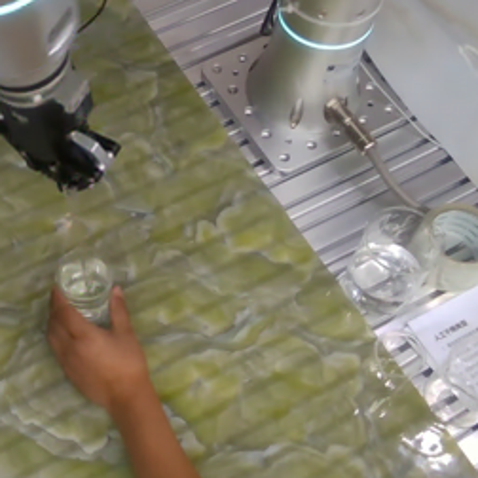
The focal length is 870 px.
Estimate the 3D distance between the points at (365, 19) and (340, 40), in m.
0.038
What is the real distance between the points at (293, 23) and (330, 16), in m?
0.058
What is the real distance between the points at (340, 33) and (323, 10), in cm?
4.5
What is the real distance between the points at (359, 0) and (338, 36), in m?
0.060
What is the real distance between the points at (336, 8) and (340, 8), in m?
0.004
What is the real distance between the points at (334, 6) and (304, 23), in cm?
5.1
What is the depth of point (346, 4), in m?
1.050
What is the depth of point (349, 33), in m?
1.096
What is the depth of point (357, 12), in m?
1.065
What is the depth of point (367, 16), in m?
1.084
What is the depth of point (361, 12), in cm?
106.8
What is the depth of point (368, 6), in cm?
106.7
